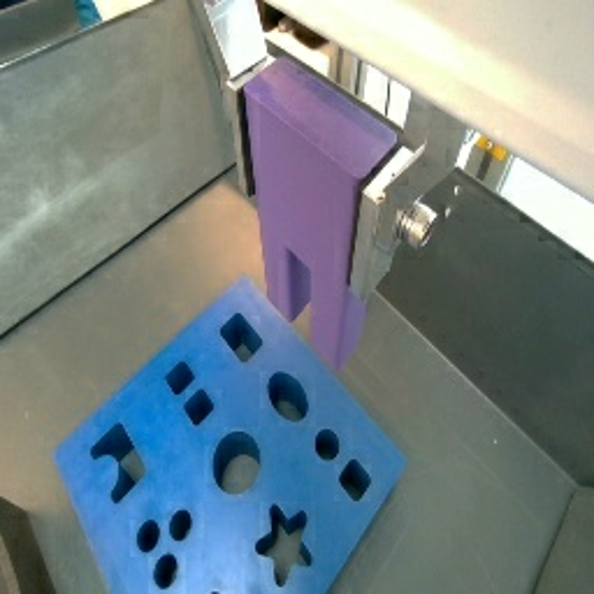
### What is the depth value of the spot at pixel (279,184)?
5.3 in.

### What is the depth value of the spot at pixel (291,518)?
11.9 in.

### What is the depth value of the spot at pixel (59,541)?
13.2 in.

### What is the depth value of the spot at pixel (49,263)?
18.0 in.

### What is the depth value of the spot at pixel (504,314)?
14.1 in.

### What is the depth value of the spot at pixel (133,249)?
19.7 in.

